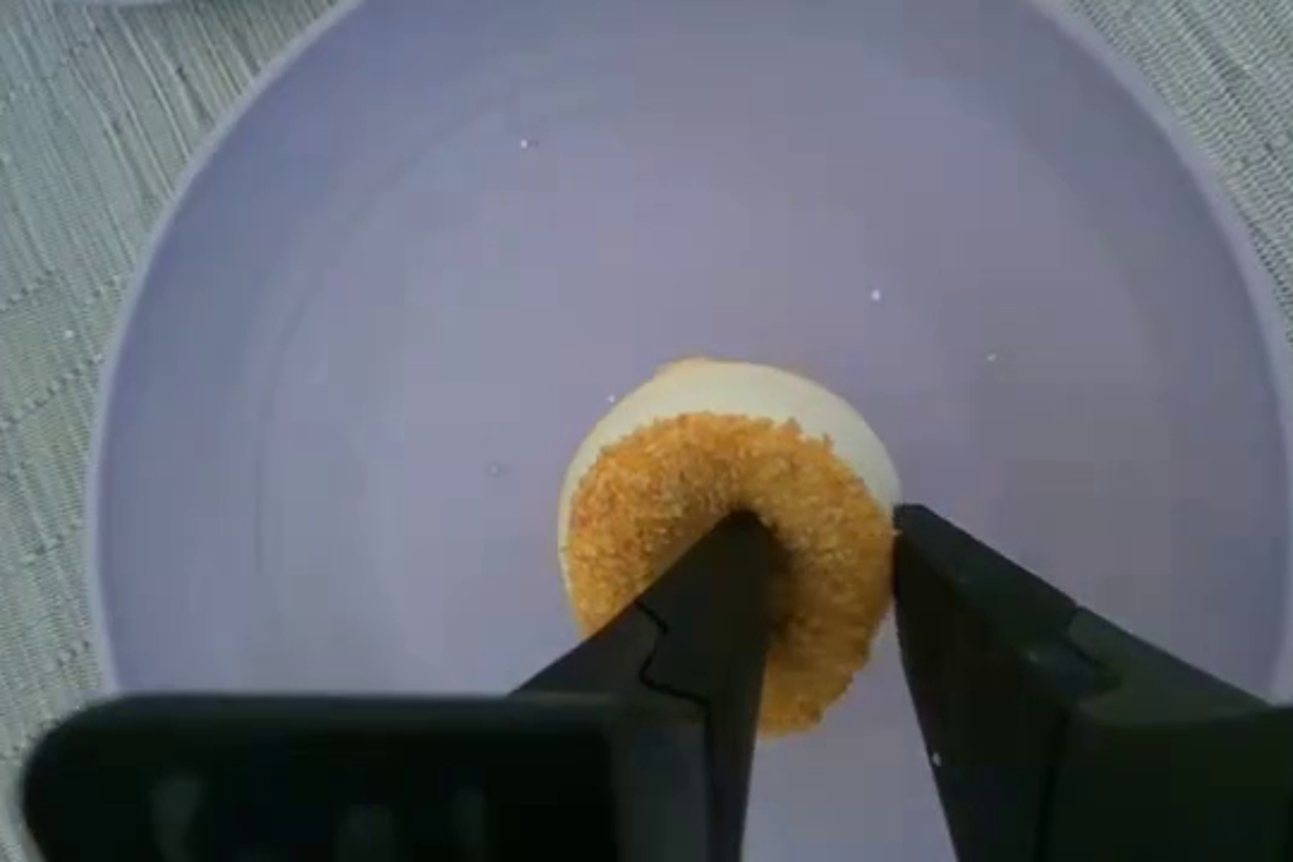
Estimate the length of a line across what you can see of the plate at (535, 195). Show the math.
Physical size ≈ 19.2 cm
Edge pixels: (121, 345), (1282, 347)
Apparent size = √((1282 − 121)² + (347 − 345)²) = 1161 px
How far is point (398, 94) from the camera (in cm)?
14.5
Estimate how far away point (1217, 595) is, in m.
0.112
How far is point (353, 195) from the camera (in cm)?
14.9
